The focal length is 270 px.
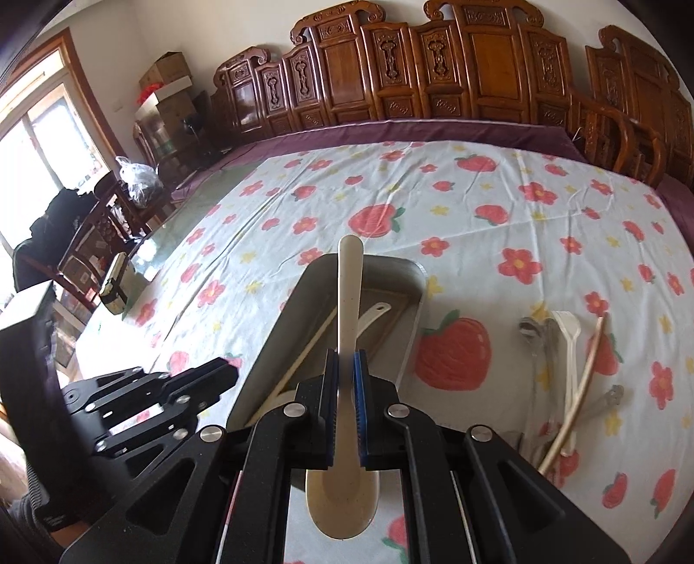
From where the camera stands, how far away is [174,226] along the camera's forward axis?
0.644 metres

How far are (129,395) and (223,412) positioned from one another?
0.144 metres

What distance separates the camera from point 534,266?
253 mm

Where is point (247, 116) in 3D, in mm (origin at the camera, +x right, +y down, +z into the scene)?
(-630, -1126, 1354)

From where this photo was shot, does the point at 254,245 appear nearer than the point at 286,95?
Yes

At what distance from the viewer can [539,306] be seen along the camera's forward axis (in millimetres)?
224

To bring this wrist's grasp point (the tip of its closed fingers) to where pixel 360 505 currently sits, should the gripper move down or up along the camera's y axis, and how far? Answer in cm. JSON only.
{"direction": "down", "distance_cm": 6.1}

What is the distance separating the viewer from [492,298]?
0.248m

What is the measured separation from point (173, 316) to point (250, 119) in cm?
153.2

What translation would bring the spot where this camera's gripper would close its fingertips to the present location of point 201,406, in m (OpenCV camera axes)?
(-0.089, 0.033, 0.006)

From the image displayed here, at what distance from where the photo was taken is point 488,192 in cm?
35.4

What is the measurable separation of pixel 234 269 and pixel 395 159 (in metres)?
0.375

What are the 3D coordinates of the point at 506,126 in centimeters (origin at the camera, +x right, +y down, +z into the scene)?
(61.8, -63.7, 74.2)

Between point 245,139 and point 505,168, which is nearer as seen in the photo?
point 505,168

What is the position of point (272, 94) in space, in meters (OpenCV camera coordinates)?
(-0.420, -1.137, 1.187)

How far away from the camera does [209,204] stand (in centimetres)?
64.3

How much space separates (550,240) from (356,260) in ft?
0.949

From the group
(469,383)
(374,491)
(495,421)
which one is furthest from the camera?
(469,383)

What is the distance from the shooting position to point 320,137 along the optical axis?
3.504 feet

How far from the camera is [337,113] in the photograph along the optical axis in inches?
44.52

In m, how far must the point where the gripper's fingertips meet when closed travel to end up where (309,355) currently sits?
0.143

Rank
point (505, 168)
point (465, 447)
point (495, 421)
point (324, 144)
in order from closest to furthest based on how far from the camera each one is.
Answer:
1. point (465, 447)
2. point (495, 421)
3. point (505, 168)
4. point (324, 144)

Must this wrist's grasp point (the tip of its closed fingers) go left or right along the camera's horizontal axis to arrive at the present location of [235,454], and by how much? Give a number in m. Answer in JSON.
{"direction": "left", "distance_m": 0.033}

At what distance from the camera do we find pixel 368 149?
0.554m

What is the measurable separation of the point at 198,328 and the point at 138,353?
0.152 metres

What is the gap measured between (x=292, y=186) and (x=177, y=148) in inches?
60.08

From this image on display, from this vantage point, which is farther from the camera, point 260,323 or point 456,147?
point 456,147
